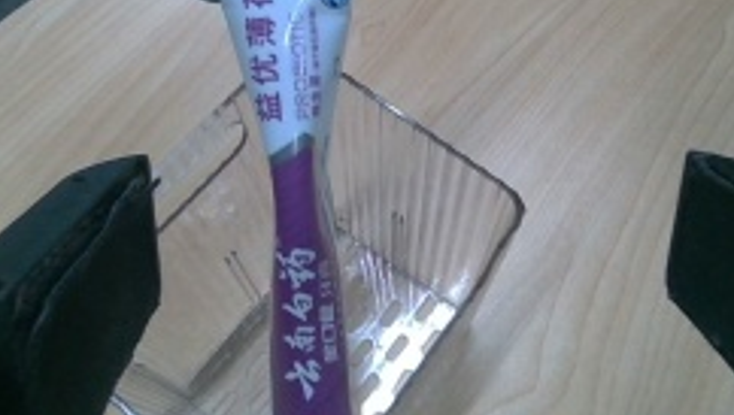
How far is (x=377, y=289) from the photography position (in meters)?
0.284

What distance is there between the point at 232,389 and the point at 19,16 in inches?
10.02

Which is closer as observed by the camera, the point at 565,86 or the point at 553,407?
the point at 553,407

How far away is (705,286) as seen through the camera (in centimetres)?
9.1

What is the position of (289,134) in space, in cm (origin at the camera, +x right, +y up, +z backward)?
(-2.1, 2.0, -17.7)

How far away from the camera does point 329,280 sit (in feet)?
0.658

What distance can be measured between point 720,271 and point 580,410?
0.628ft

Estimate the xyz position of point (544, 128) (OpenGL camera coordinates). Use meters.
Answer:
(0.086, 0.039, -0.319)

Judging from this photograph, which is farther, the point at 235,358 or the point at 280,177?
the point at 235,358

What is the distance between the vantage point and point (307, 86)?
0.574ft

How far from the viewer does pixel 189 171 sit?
0.196 metres

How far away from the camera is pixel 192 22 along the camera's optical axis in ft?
1.174

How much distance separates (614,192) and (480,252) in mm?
106

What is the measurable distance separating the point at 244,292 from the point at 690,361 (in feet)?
0.586

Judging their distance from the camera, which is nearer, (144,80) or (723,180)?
(723,180)

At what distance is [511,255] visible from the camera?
29.1 cm

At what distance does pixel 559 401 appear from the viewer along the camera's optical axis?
0.264 meters
